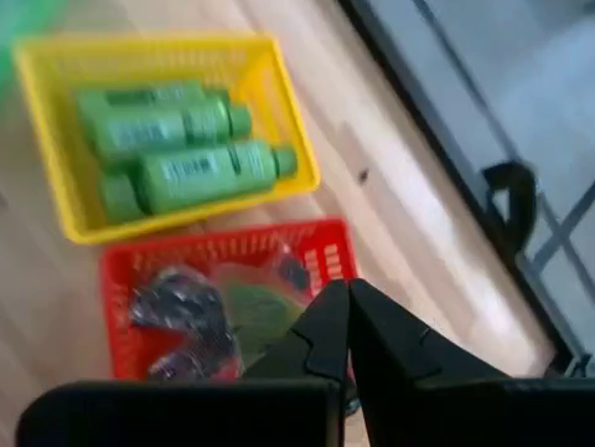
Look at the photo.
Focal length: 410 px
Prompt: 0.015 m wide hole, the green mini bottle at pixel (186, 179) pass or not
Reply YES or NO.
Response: NO

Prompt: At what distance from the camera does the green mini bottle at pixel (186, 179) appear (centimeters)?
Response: 23.6 cm

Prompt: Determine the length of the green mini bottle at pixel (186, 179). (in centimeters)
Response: 12.4 cm

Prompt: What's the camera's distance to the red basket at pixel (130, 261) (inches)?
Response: 9.2 in

